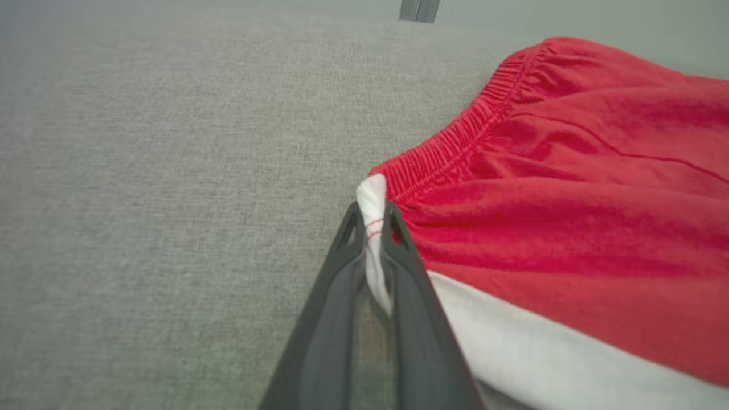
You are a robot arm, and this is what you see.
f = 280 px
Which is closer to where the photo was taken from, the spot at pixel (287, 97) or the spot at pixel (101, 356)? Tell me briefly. That would be the spot at pixel (101, 356).
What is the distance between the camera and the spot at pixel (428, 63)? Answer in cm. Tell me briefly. I'd estimate 19.6 centimetres.
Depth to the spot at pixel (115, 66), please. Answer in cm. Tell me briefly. Roughly 16.6 centimetres from the viewpoint.
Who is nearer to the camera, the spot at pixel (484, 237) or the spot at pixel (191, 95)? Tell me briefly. The spot at pixel (484, 237) is nearer the lens.
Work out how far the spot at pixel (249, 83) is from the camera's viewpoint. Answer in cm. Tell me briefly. About 16.3 centimetres.
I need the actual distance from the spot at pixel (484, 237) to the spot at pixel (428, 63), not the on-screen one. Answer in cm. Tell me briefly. Roughly 14.1 centimetres in a straight line.
